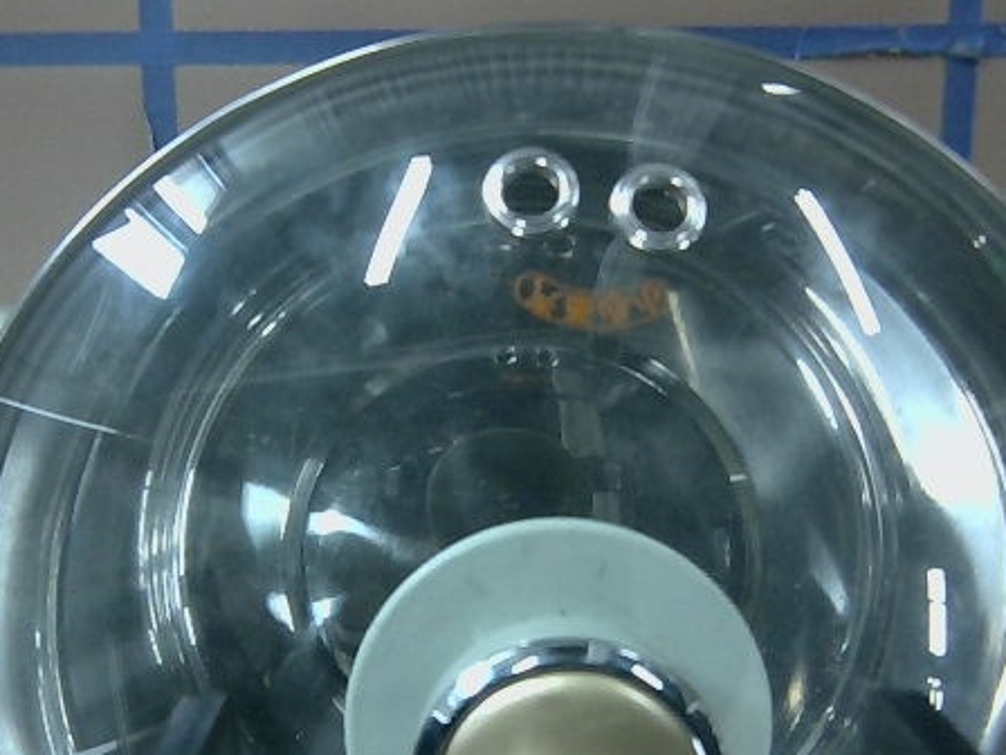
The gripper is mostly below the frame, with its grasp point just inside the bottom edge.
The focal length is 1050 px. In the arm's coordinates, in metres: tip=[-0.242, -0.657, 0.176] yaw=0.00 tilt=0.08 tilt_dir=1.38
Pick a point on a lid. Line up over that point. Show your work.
Lid: pixel (461, 286)
Going straight down, the gripper lands at: (547, 727)
Gap right in the image ≈ -0.012 m
Gap up in the image ≈ 0.069 m
Image right, in the arm's axes = (cos(yaw), sin(yaw)) = (cos(0.00), sin(0.00)) = (1.000, 0.000)
Image up, in the arm's axes = (-sin(yaw), cos(yaw)) = (0.000, 1.000)
Move = gap right × image right + gap up × image up = -0.012 × (1.000, 0.000) + 0.069 × (0.000, 1.000) = (-0.012, 0.069) m
Goal = tip + move = (-0.242, -0.657) + (-0.012, 0.069) = (-0.254, -0.588) m
Distance to move = √((-0.012)² + 0.069²) = 0.070 m
Lined up already (within 0.02 m)? 0.070 ≥ 0.02, so no
